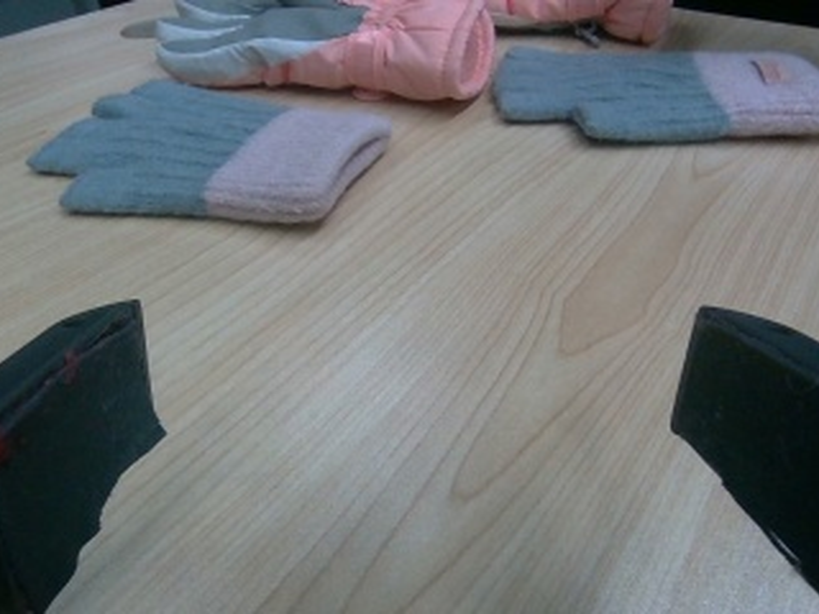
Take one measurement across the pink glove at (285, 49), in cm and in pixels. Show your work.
Physical size ≈ 18.7 cm
Edge pixels: (159, 49), (492, 49)
Size in the image = 492 - 159 = 333 px
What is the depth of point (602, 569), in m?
0.120
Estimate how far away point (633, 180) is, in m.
0.237
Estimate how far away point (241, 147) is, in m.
0.243
